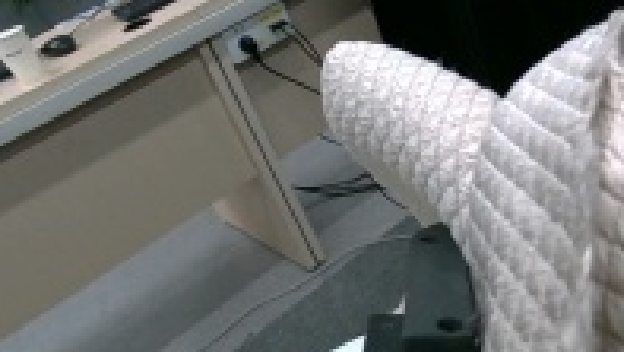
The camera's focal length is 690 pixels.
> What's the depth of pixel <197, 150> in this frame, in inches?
67 in
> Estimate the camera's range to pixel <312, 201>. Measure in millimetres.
2285 mm
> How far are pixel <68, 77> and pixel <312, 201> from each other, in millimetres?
964 mm
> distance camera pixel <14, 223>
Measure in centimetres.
153 cm
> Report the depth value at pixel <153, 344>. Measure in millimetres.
1965 mm
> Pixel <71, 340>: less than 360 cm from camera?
yep
